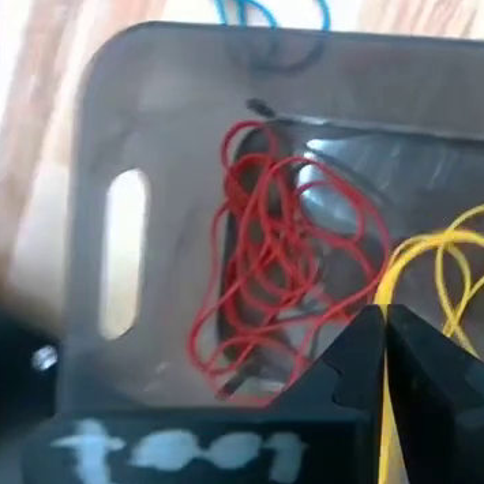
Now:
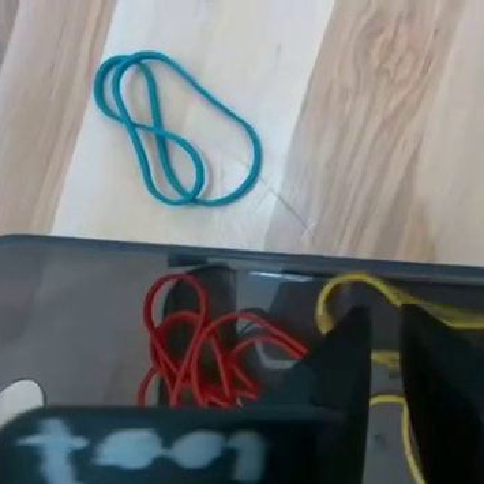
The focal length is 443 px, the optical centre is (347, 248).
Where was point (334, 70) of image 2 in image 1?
out of view
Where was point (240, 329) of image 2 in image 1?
[301, 173]
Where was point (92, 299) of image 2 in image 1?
[174, 144]
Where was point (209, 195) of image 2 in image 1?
[281, 54]
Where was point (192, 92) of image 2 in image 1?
out of view
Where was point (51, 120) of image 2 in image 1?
out of view
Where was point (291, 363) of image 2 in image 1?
[343, 205]
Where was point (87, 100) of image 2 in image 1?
out of view
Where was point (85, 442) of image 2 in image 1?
on the gripper
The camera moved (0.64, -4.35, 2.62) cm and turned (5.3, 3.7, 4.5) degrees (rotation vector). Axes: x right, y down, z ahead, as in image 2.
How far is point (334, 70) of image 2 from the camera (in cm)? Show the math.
In image 1: out of view, so can't triangulate
Estimated depth ≈ 16.5 cm
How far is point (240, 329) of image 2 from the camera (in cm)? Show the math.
In image 1: (301, 173)
Lens distortion: small
Corrected for the turn = (301, 173) rotated by (-5.3, -3.7, -4.5) degrees = (268, 219)
Parallax in y = 219 - 329 = -110 px
Pixels from centre = 219 - 248 = -29 px
Depth = (focal length * move down - pixels from centre * move ahead) / parallax = (443 * (-4.35) - (-29) * 2.62) / (-110) = (-1927.05 - (-75.98)) / (-110) = -1851.07 / (-110) = 16.8 cm
